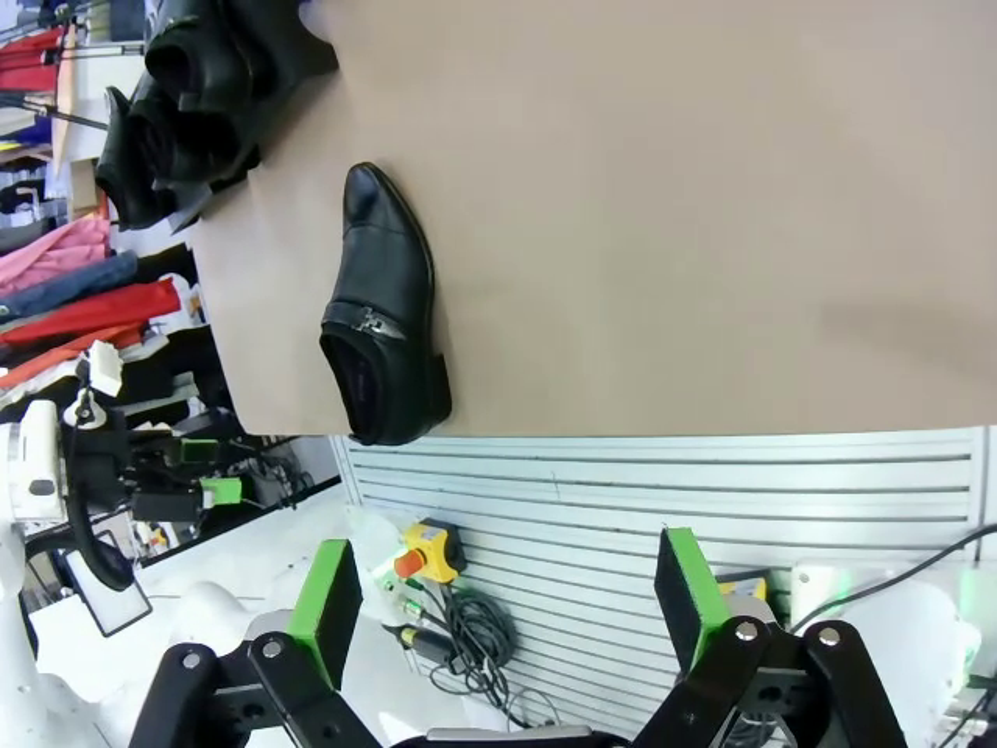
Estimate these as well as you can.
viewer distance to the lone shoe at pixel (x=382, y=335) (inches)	19
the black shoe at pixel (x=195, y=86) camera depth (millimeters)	467
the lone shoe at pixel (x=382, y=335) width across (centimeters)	10
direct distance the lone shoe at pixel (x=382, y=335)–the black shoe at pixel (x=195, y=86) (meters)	0.34
